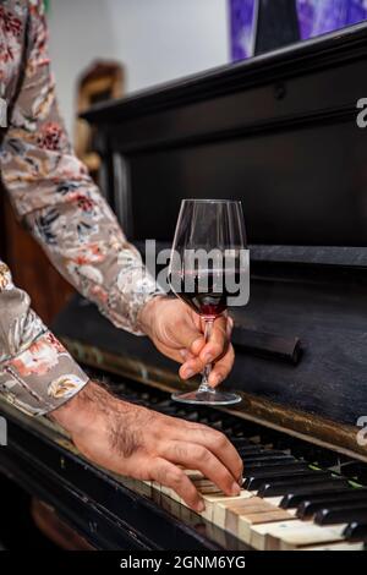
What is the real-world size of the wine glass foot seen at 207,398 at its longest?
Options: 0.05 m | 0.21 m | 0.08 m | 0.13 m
0.08 m
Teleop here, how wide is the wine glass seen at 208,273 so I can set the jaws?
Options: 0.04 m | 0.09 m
0.09 m
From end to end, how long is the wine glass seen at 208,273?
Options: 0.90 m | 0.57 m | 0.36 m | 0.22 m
0.22 m
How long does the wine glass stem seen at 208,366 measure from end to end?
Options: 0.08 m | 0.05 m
0.08 m
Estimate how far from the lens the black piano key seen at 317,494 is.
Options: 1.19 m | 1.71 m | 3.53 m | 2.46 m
1.19 m
